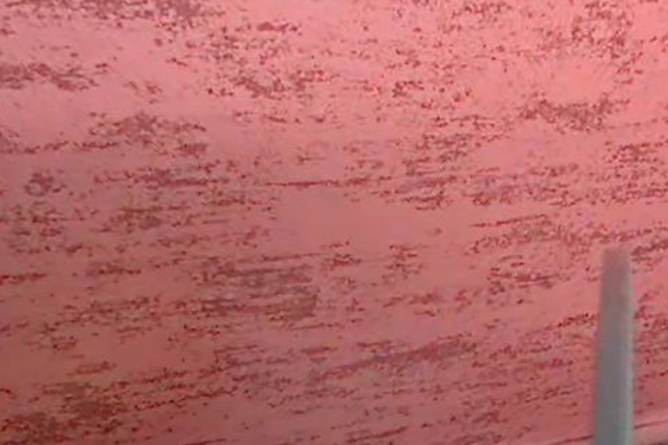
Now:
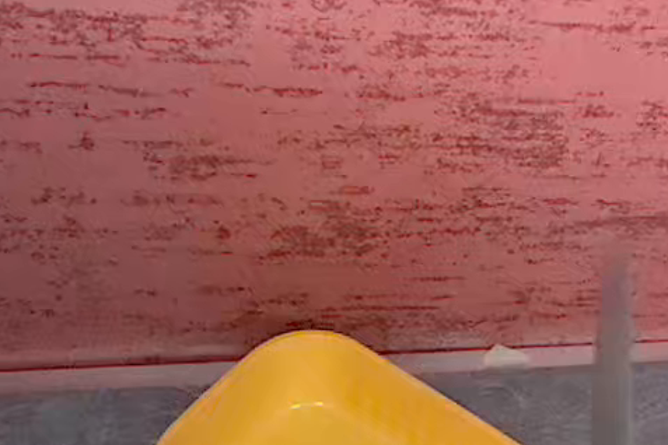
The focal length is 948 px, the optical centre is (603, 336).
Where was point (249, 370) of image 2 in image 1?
out of view
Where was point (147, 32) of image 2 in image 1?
out of view
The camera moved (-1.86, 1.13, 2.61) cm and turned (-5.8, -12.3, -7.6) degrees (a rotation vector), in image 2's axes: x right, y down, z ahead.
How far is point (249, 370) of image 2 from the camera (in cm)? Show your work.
In image 1: out of view, so can't triangulate
Depth by eye ≈ 62.1 cm
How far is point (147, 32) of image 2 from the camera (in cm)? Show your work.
In image 1: out of view, so can't triangulate
Depth by eye ≈ 50.7 cm
